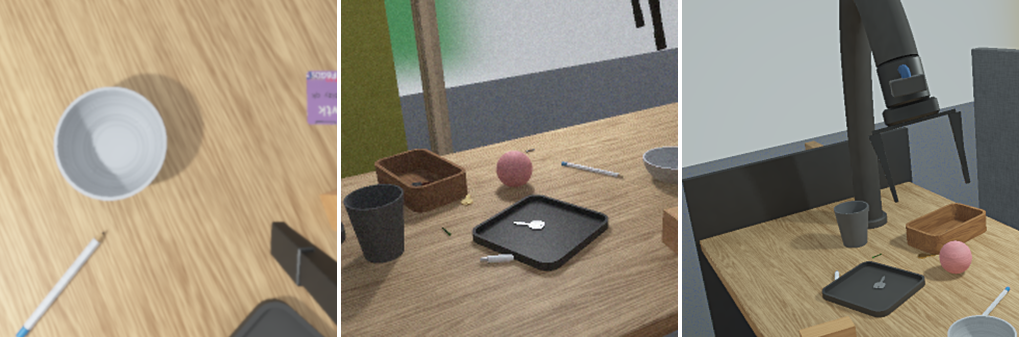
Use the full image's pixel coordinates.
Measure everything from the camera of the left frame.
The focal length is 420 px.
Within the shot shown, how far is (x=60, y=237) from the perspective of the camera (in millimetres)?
429

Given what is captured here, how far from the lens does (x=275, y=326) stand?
0.410 metres

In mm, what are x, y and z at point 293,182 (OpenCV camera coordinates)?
(122, 13, 419)

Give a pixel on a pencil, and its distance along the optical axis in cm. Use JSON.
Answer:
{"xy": [59, 287], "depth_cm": 41.8}

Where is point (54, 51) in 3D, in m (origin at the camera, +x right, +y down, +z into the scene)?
(-0.123, -0.126, 0.441)

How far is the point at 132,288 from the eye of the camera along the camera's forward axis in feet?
1.384

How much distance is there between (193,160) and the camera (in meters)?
0.426

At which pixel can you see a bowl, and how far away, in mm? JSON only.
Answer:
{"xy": [110, 143], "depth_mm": 427}

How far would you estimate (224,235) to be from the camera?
0.420 m

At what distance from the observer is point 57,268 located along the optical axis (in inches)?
16.81

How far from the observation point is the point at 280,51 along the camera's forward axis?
427 mm

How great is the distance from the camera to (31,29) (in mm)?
444
